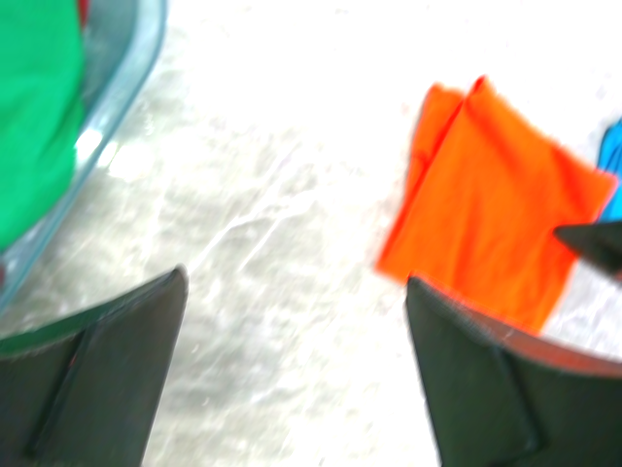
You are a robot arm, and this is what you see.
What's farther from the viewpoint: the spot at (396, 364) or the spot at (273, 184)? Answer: the spot at (396, 364)
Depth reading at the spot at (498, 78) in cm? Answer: around 45.3 centimeters
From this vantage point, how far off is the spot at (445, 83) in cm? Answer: around 41.1 centimeters
